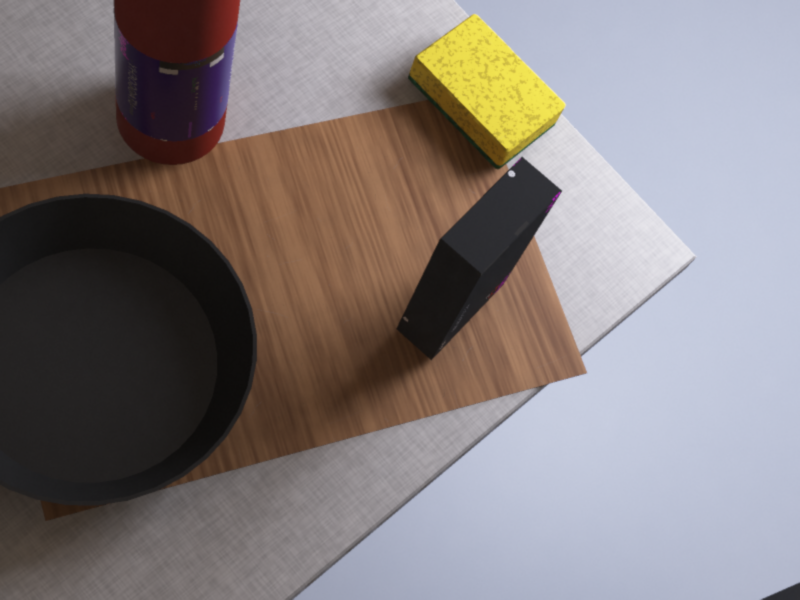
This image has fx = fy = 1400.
Measured from the camera, the closer of the sponge @ (485, 91) and the box @ (477, 257) is the box.
A straight line from the surface at (695, 202) to the surface at (238, 281) would be 42.2 inches long.
The Euclidean distance from the sponge @ (485, 91) to the box @ (477, 257) measures 10.2 inches.
The image puts the surface at (159, 259) at a depth of 42.7 inches.
The camera sees the surface at (115, 214) at a depth of 42.0 inches.
